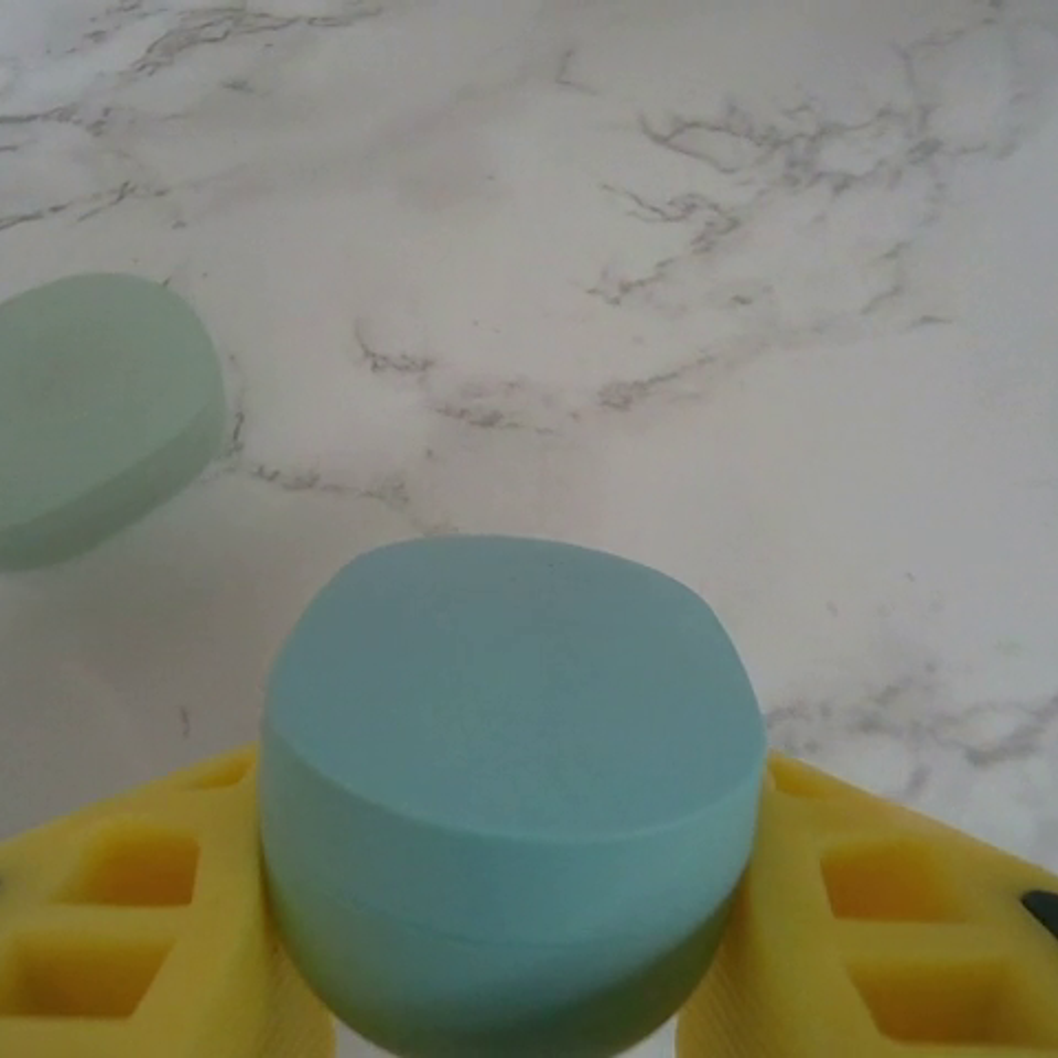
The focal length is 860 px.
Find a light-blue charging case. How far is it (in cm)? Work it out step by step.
Location: (514, 739)
Edges: (261, 797), (757, 797)
Size in the image = 757 - 261 = 496 px
Physical size ~ 3.7 cm
Depth = focal length * physical size / size in the image = 860 * 3.7 / 496 = 6.4 cm
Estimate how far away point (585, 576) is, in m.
0.086
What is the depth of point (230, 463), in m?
0.169
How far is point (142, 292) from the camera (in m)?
0.153
